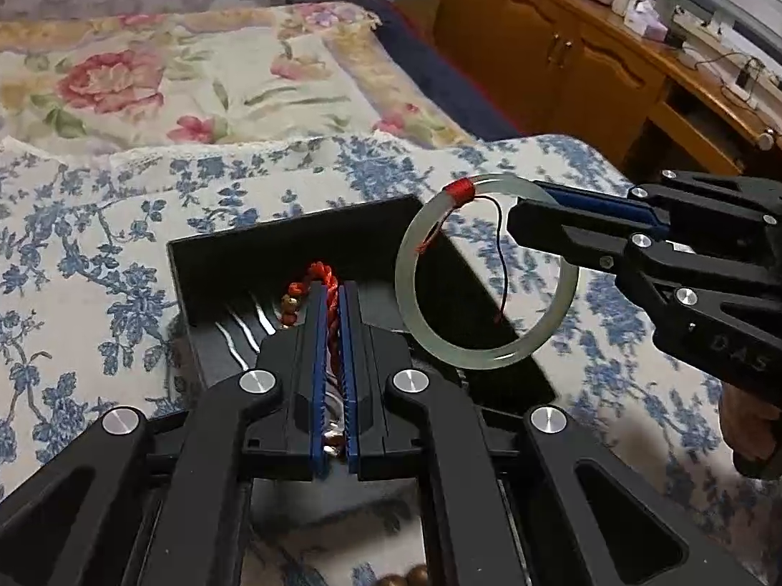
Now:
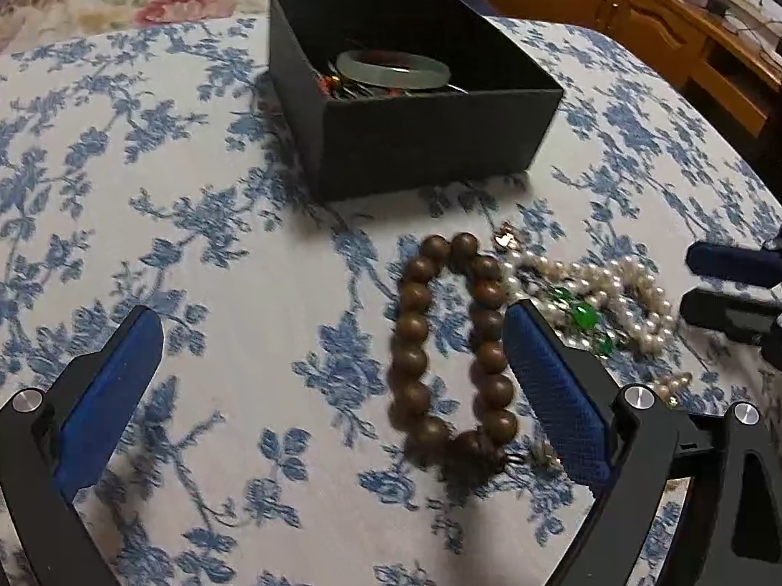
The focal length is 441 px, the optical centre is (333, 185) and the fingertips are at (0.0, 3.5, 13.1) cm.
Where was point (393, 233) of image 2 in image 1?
[347, 565]
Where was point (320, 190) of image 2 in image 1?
[264, 524]
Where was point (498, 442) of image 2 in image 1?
out of view
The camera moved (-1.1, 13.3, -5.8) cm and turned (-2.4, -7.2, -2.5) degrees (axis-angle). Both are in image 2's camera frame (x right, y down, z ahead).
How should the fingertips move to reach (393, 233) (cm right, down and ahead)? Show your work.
In image 1: (347, 565)
Lens distortion: too large to triangulate
Depth by eye ≈ 19.8 cm
Right of the camera = (x - centre x) * depth / focal length = (393 - 333) * 19.8 / 441 = 2.7 cm
Down from the camera = (y - centre y) * depth / focal length = (233 - 185) * 19.8 / 441 = 2.2 cm
From the fingertips = (right, down, depth) - fingertips = (2.7, 2.2, 19.8) - (0.0, 3.5, 13.1) = (2.7, -1.3, 6.7) cm
Between the fingers? no
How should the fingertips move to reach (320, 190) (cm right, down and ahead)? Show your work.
In image 1: (264, 524)
Lens distortion: too large to triangulate
Depth by eye ≈ 19.9 cm
Right of the camera = (x - centre x) * depth / focal length = (320 - 333) * 19.9 / 441 = -0.6 cm
Down from the camera = (y - centre y) * depth / focal length = (190 - 185) * 19.9 / 441 = 0.2 cm
From the fingertips = (right, down, depth) - fingertips = (-0.6, 0.2, 19.9) - (0.0, 3.5, 13.1) = (-0.6, -3.3, 6.8) cm
Between the fingers? no
